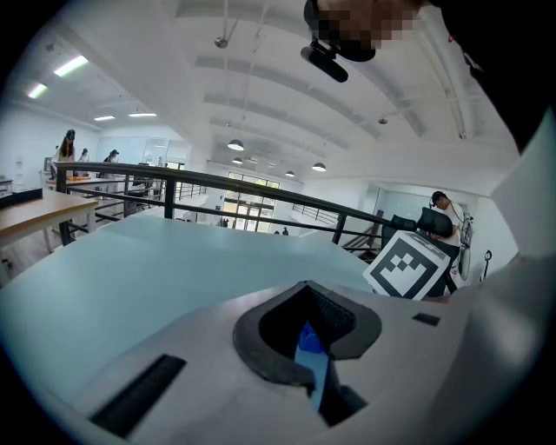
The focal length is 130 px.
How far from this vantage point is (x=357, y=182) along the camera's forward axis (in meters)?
4.502

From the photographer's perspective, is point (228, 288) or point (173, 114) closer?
point (228, 288)

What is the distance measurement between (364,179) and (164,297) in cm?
536.4

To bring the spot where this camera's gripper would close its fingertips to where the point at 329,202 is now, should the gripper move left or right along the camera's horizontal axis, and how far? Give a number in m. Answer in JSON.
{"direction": "right", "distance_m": 0.468}

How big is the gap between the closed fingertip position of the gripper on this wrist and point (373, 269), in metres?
0.104

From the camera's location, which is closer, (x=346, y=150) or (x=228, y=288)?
(x=228, y=288)

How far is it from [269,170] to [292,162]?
1340 millimetres

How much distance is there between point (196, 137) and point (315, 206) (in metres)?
5.312

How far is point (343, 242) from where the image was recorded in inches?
129.62

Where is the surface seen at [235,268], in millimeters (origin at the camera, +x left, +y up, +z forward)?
(121, -157, 369)

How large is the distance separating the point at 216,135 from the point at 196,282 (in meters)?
7.056

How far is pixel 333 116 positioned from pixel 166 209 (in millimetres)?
4710

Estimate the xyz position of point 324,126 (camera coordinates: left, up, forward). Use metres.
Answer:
(-1.730, 3.205, 3.916)

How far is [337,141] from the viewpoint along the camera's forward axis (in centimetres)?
456.4

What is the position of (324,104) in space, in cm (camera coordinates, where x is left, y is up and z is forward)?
(-134.8, 310.0, 280.9)

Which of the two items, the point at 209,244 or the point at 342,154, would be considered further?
the point at 342,154

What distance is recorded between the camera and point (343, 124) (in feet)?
11.410

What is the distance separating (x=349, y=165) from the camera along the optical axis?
4.704 meters

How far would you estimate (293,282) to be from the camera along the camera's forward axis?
363mm

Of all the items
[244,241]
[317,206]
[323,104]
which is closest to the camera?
[244,241]

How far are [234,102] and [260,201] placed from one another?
16.266 feet

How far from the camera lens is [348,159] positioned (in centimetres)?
476.5

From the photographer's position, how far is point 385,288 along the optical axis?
9.8cm

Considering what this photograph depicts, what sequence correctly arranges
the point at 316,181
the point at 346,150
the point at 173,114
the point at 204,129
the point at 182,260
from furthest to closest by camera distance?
the point at 316,181 > the point at 346,150 > the point at 204,129 > the point at 173,114 > the point at 182,260

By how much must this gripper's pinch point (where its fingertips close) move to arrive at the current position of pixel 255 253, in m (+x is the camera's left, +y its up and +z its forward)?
(0.087, -0.092, 0.388)

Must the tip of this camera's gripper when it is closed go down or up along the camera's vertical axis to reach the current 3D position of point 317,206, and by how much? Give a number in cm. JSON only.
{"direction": "up", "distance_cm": 14.0}

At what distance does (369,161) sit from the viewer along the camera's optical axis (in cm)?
387.5
